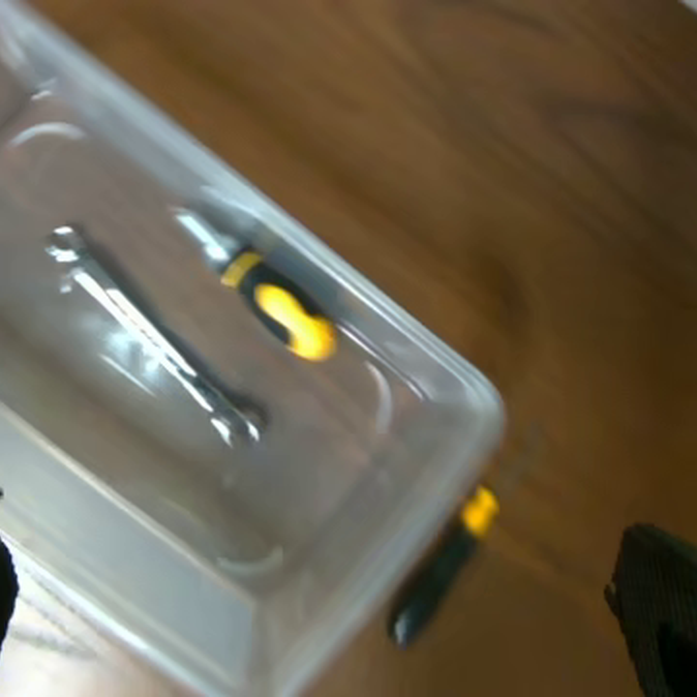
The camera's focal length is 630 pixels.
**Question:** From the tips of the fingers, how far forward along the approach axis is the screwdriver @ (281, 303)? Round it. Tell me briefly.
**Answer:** For the fingertips to be even with the screwdriver @ (281, 303), the arm must advance 0.25m.

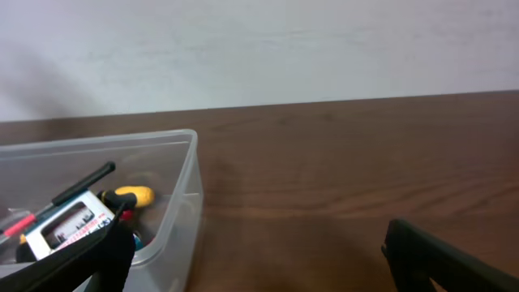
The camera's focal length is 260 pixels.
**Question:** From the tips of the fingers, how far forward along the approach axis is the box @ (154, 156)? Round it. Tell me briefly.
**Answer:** For the fingertips to be even with the box @ (154, 156), the arm must advance 0.23m.

